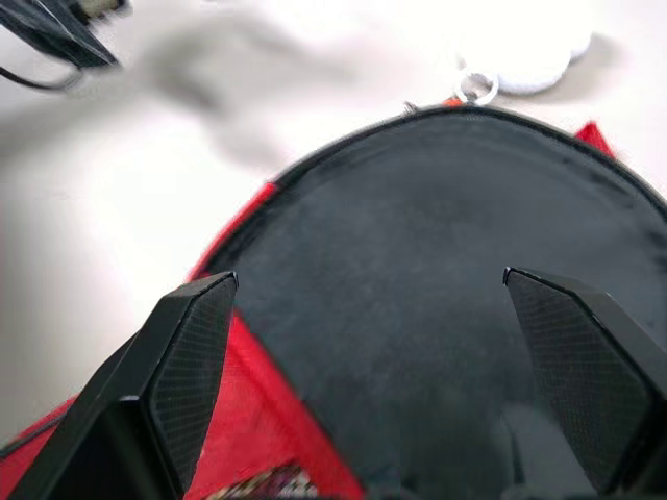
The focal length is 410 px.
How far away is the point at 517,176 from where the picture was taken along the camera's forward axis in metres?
0.211

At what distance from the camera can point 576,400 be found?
7.5 centimetres

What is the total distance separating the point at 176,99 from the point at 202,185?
0.097 m

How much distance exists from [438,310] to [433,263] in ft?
0.081

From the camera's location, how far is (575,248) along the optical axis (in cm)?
18.8

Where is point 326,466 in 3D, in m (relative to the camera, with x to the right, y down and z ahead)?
(0.000, 0.083, 0.156)

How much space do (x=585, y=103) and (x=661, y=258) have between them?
117 millimetres

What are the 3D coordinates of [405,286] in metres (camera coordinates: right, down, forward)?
(0.036, 0.017, 0.193)

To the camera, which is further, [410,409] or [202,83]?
[202,83]

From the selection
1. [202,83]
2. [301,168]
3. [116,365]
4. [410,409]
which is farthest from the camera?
[202,83]

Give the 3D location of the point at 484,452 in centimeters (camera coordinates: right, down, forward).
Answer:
(5.8, 7.6, 15.2)

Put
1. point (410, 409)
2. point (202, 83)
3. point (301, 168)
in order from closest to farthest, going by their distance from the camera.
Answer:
point (410, 409), point (301, 168), point (202, 83)

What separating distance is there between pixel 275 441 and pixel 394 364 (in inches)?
2.26

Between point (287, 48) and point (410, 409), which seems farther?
point (287, 48)

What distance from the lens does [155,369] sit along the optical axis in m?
0.062

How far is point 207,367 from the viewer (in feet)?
0.264

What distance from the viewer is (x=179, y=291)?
86 millimetres

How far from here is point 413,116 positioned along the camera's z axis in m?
0.233

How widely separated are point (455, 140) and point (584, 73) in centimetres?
11.2

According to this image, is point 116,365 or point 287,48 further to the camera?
point 287,48

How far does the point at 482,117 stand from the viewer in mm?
226

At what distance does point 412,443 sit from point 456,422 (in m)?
0.019

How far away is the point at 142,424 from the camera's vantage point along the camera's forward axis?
2.33 inches
